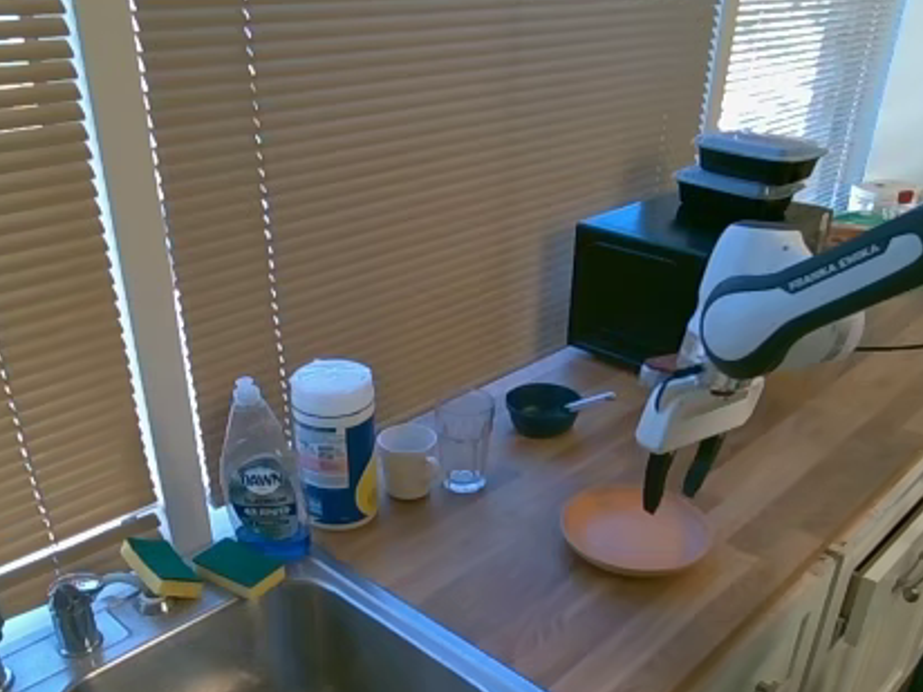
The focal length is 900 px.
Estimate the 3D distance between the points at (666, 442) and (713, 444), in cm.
12.9
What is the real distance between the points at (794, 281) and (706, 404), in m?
0.24
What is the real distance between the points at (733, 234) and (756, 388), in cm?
21.8
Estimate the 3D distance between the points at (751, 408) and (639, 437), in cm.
18.8
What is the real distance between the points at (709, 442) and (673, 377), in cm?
16.8
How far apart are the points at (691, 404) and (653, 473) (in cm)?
10.0
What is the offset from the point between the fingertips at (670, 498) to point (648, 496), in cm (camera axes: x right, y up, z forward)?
-3.8, 0.4, -3.7
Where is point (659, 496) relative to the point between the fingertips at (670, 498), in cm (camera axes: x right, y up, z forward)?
-2.7, 0.4, -4.6
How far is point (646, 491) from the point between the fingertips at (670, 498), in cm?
5.5
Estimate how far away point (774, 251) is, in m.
0.92
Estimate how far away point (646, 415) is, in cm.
99.9
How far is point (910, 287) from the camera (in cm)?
74.6
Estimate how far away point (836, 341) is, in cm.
88.5
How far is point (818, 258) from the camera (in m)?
0.79
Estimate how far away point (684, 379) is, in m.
0.99
